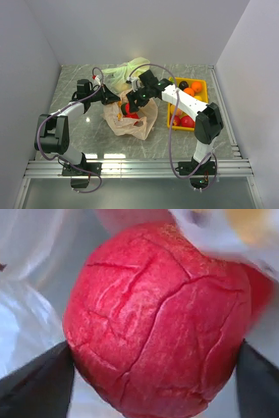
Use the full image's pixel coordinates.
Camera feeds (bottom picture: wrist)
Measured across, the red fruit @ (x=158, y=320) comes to 59 mm.
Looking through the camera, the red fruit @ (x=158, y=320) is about 120 mm away.
